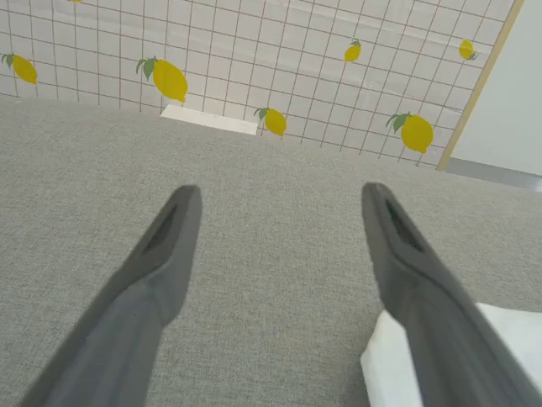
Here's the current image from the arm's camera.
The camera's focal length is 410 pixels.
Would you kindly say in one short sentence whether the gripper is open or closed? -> The gripper is open.
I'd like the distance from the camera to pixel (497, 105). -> approx. 108.3 cm
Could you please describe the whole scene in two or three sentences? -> Two dark, blurry gripper fingers reach in from the bottom of the view over a grey, fabric-like surface. A white object is partly visible at the lower right. Behind the surface is a white backdrop with a grid pattern and yellow lemons with green leaves, with a plain pale area to its right.
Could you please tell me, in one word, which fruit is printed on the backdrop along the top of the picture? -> Lemon
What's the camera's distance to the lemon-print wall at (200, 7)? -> approx. 82.6 cm
